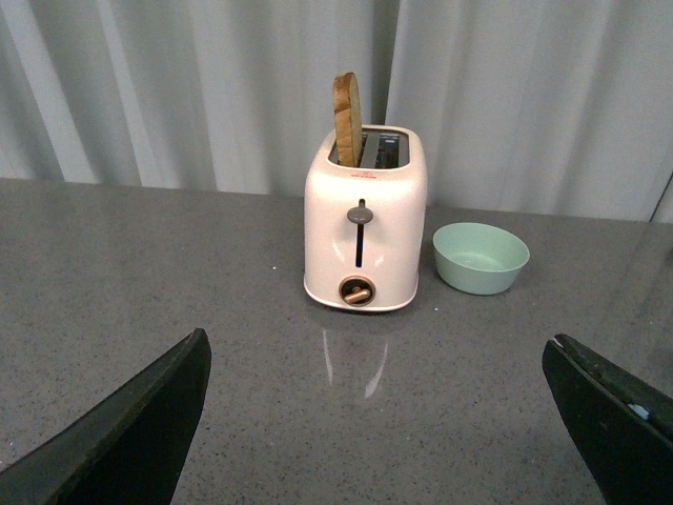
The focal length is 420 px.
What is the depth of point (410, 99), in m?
0.638
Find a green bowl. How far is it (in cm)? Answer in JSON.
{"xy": [480, 258], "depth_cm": 58.5}
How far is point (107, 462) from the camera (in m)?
0.063
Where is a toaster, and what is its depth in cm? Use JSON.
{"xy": [363, 210], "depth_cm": 38.5}
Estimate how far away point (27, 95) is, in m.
0.730
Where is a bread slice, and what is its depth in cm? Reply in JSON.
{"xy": [344, 89], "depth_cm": 43.2}
